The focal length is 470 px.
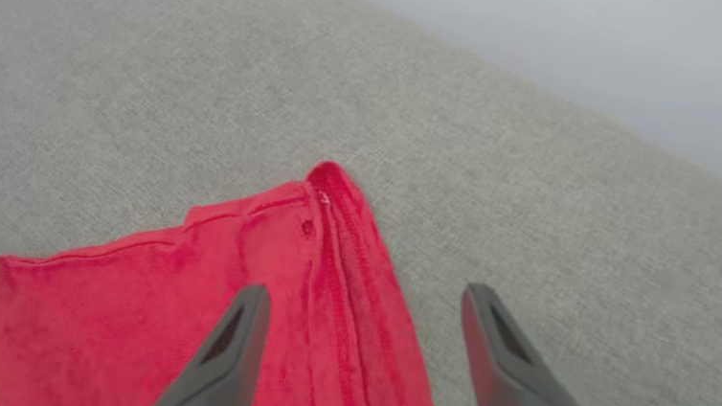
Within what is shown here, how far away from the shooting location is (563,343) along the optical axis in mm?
212

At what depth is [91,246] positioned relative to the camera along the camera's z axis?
0.791 ft

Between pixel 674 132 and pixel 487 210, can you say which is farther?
pixel 674 132

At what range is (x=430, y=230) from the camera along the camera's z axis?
9.59 inches

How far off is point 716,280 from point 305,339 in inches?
8.01

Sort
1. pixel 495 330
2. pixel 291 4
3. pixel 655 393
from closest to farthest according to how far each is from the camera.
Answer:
pixel 495 330 → pixel 655 393 → pixel 291 4

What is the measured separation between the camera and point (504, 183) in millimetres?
262

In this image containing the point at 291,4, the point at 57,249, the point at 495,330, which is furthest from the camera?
the point at 291,4

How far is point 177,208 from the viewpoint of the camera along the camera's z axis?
9.90 inches

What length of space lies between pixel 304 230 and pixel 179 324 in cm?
7.3

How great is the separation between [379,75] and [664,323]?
8.24 inches

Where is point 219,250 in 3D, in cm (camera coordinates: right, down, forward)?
(-7.0, 2.4, 23.3)

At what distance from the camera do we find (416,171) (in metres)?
0.265

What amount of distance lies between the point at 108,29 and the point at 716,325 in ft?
1.334

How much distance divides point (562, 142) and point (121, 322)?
257 mm

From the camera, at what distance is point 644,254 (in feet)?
0.788

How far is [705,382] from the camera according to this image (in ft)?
0.673

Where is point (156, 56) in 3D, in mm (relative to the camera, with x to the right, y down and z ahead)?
(-137, -98, 316)

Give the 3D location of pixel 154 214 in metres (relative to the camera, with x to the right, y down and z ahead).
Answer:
(-0.110, 0.006, 0.250)

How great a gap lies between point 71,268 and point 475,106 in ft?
0.795

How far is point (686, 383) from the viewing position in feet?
0.672

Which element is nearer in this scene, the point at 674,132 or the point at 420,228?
the point at 420,228

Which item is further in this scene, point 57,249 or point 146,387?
point 57,249
